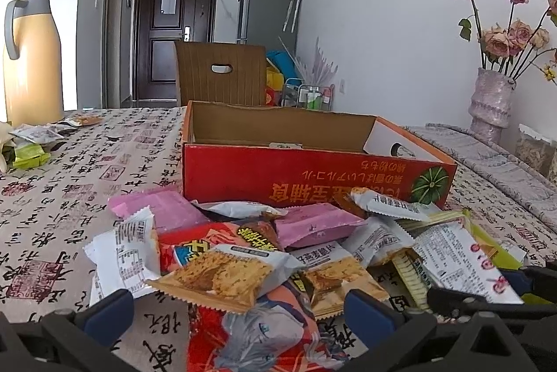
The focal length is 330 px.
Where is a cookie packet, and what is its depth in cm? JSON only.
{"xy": [320, 223], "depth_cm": 25.7}
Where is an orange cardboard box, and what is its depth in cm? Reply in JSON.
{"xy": [281, 155], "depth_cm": 31.0}
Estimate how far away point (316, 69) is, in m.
2.426
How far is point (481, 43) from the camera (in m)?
0.610
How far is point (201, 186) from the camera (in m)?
0.319
